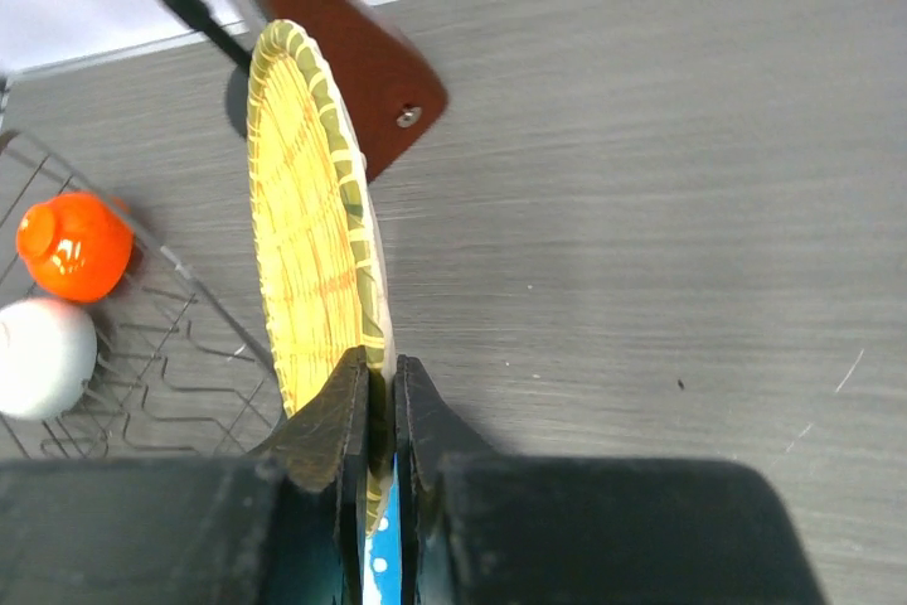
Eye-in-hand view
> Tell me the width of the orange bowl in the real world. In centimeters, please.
9.9
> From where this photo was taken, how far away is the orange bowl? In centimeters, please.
48.7
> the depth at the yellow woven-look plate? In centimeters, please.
19.3
